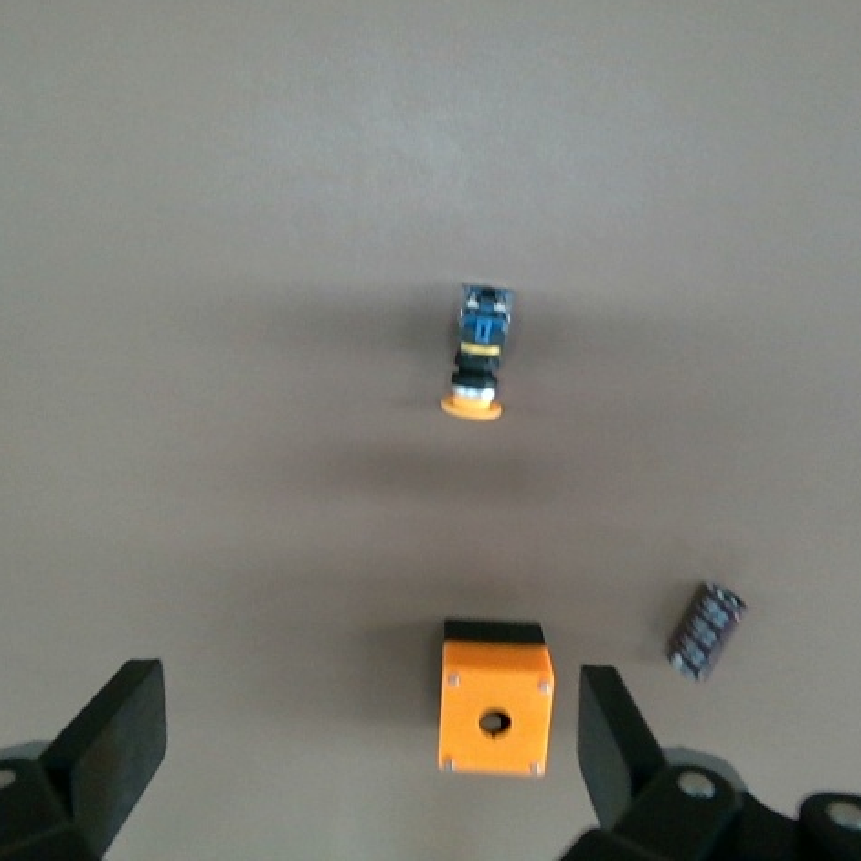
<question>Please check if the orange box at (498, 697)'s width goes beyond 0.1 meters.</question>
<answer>No.</answer>
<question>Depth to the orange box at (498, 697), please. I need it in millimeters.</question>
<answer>462 millimeters.</answer>
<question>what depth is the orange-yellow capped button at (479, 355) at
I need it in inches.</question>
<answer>17 inches.</answer>
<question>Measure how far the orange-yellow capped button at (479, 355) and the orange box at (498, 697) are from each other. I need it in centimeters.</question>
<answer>22 centimeters.</answer>
